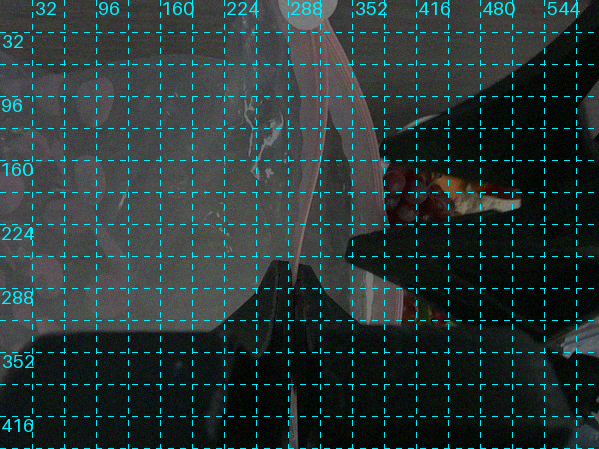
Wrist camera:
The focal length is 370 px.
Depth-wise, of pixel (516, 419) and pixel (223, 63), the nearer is pixel (516, 419).
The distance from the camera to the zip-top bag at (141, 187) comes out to 0.347 m.
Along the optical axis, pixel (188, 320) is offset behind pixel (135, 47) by 0.070 m.
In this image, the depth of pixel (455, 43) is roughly 0.422 m.
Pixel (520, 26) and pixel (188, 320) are 0.524 m apart.
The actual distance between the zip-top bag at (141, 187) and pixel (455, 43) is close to 0.381 m.
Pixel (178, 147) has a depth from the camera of 0.351 m.
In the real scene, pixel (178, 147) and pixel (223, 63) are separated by 0.092 m, point to point.
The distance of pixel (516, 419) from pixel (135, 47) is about 0.364 m.
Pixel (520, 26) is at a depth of 0.449 m.
